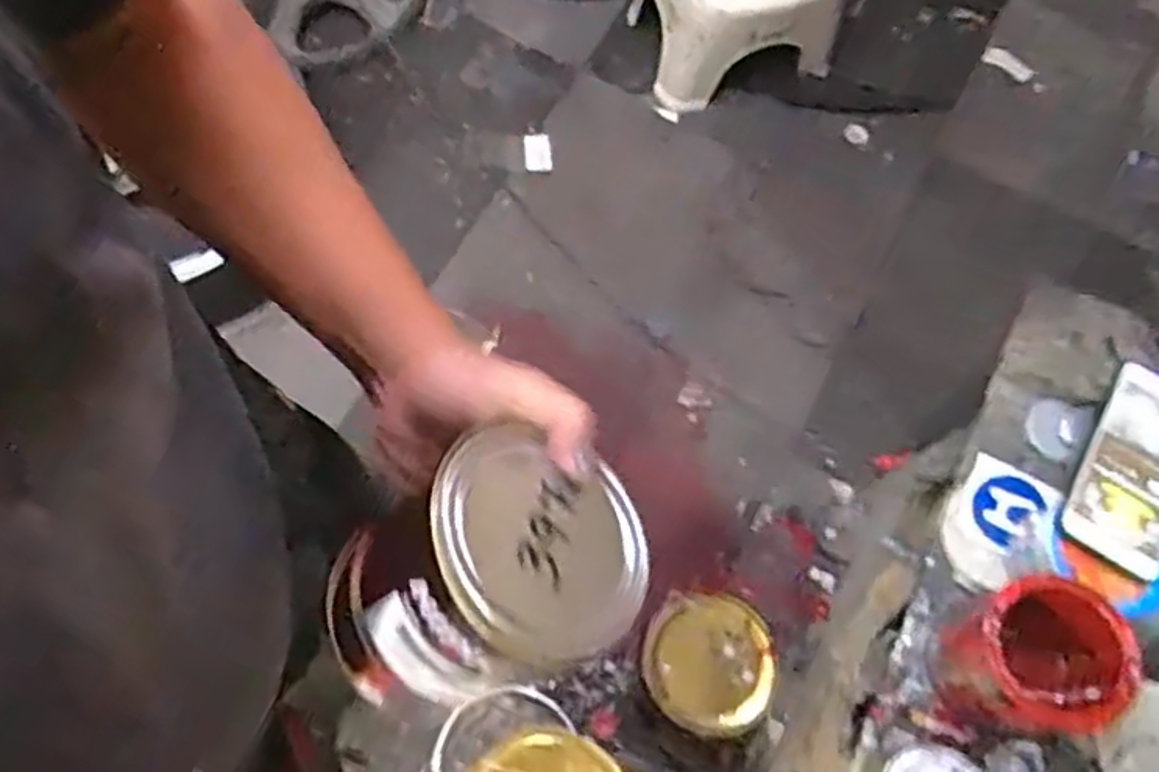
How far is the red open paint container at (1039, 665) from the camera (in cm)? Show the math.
Edges: (935, 661), (1142, 660)
True size ≈ 15.2 cm
Apparent size = sqrt((1142 - 935)^2 + (661 - 660)^2) = 207 px
Focal length ≈ 910 px
Depth = focal length * true size / apparent size = 910 * 15.2 / 207 = 66.8 cm
